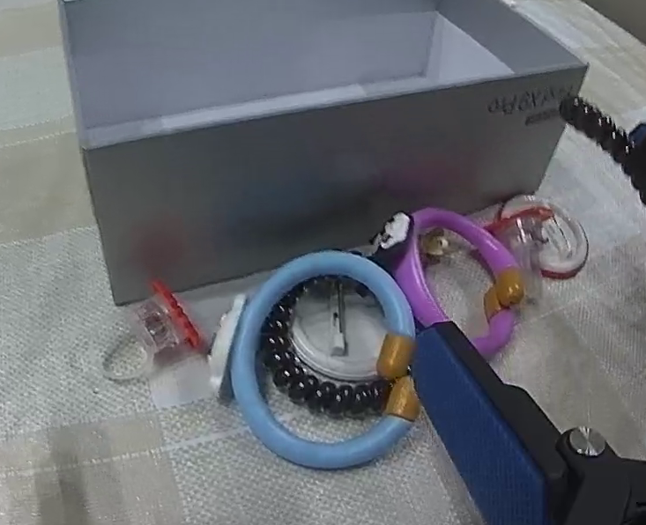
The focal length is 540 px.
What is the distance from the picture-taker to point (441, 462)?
0.482 feet

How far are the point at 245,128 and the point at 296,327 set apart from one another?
64 millimetres

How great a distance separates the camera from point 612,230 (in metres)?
0.22

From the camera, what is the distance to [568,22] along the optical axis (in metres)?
0.38

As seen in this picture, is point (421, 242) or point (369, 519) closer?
point (369, 519)

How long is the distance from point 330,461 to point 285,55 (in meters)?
0.17

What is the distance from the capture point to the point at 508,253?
0.18m

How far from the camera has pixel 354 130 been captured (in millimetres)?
150

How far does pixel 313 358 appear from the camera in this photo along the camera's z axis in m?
0.16

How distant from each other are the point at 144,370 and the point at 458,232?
0.11 metres

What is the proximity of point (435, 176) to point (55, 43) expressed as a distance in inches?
8.82

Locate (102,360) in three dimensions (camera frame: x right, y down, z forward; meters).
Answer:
(-0.063, 0.031, 0.150)

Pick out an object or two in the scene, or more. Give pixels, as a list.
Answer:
- blue bangle (320, 369)
- red-and-clear ring (170, 325)
- bracelet (605, 130)
- clear red-rimmed bangle (545, 237)
- purple bangle (461, 272)

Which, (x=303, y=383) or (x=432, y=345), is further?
(x=303, y=383)

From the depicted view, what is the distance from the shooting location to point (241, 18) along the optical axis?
8.17 inches

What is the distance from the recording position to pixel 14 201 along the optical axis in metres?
0.18

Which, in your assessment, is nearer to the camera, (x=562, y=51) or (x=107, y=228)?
(x=107, y=228)

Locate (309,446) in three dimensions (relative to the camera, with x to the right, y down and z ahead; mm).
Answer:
(-1, 48, 139)
